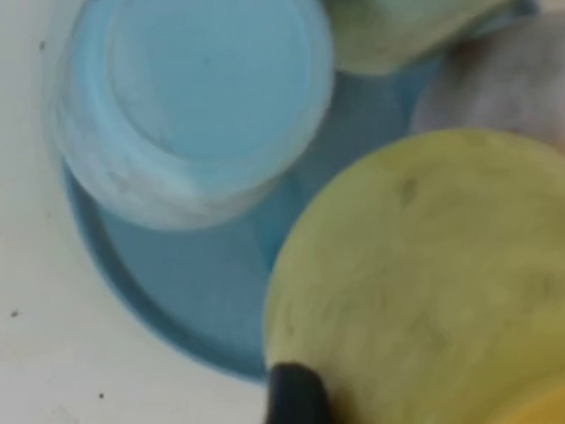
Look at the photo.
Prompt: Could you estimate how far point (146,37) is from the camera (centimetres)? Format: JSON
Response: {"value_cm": 19.4}

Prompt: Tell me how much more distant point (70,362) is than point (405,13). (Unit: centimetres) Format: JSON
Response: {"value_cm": 10.7}

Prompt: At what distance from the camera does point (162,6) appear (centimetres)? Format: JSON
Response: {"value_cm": 19.4}

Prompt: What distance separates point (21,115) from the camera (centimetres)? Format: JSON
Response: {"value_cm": 32.8}

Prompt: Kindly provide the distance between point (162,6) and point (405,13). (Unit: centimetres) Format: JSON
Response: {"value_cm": 6.7}

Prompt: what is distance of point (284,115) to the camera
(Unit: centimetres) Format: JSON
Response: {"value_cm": 20.5}

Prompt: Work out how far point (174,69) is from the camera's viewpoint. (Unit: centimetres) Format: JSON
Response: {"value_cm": 19.8}

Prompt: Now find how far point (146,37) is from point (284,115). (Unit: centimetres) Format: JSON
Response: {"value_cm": 3.7}

